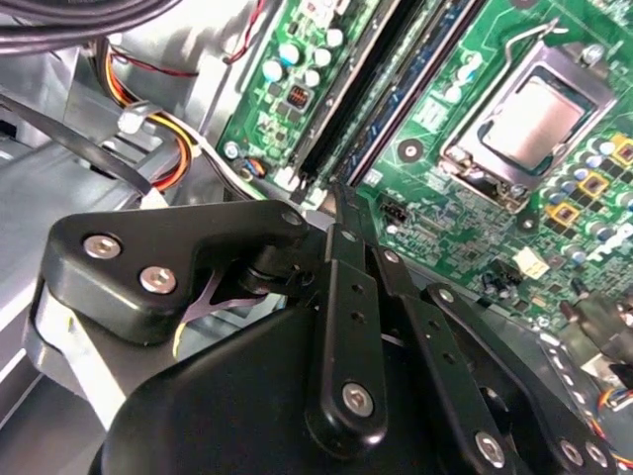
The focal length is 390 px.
the surface at (65, 307) to the surface at (133, 102) dist (centimetres): 11
larger camera distance the surface at (343, 24) or the surface at (65, 307): surface at (343, 24)
farther item, the surface at (284, 80) vs the surface at (441, 184): surface at (441, 184)
depth reading for the surface at (133, 102) (centimetres): 16
sensor-to-surface at (194, 179) distance (centimetres): 21
the surface at (552, 177) distance from viewpoint (centimetres): 18
